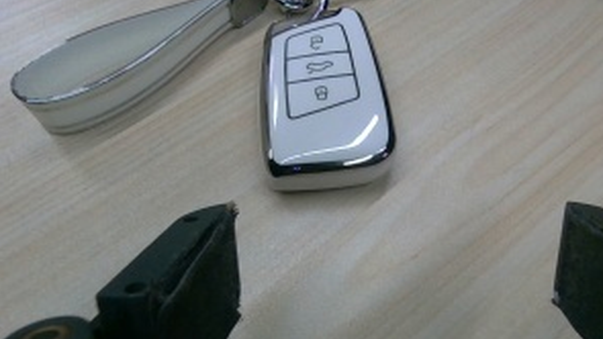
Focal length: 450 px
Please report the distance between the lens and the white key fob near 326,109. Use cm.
13.6

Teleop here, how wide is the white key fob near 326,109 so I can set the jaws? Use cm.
3.9

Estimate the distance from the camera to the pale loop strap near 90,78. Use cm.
13.8

